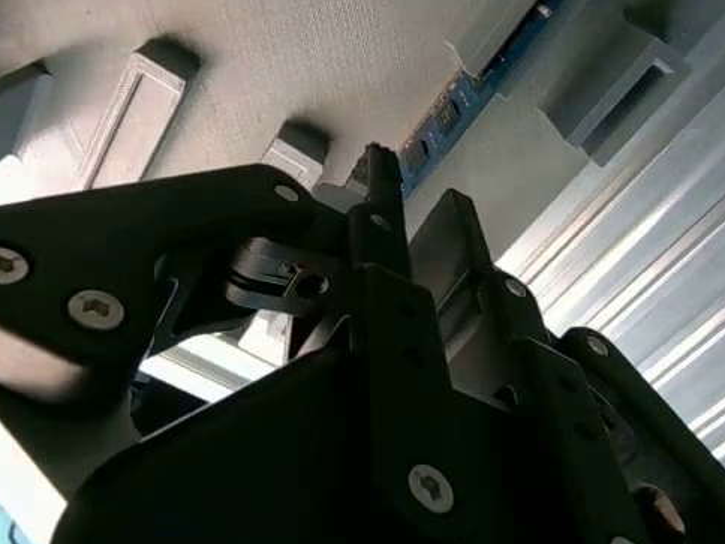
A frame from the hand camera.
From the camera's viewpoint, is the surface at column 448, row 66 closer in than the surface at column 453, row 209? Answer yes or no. No.
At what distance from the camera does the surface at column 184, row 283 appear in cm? About 9.8 centimetres.
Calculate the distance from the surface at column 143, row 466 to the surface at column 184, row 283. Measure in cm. About 4.1 centimetres.
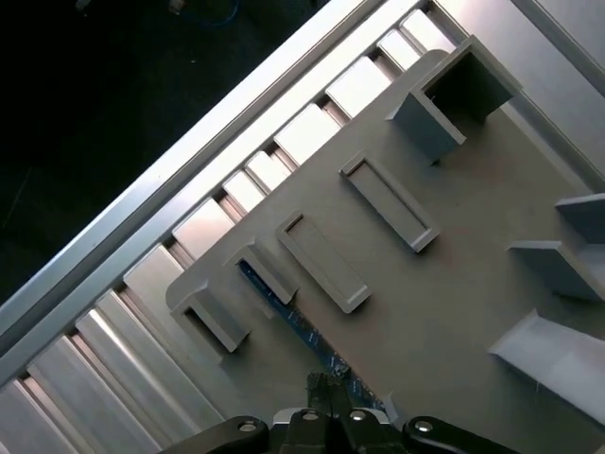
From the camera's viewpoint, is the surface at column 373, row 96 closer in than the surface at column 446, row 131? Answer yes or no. No.
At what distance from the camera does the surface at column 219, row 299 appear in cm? About 20.6 centimetres.
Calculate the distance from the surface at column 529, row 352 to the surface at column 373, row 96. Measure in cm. About 15.4 centimetres.
